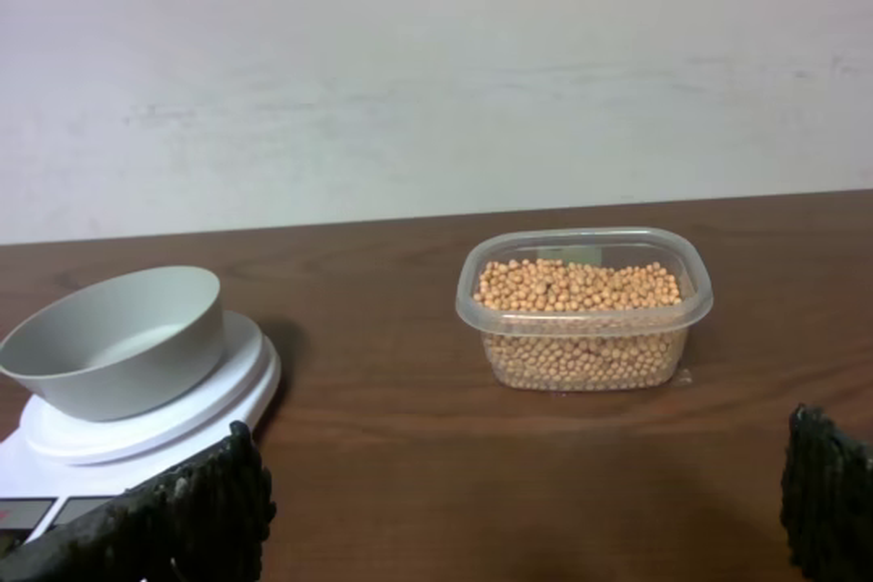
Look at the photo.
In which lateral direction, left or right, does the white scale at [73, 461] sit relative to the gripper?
Left
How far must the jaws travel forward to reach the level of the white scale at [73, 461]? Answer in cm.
15.5 centimetres
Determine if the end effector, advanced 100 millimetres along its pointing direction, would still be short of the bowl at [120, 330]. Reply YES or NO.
YES
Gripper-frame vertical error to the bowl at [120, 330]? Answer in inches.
Down 4.3 inches
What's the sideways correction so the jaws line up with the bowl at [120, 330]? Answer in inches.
Left 11.0 inches
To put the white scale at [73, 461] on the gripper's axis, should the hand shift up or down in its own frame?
Down
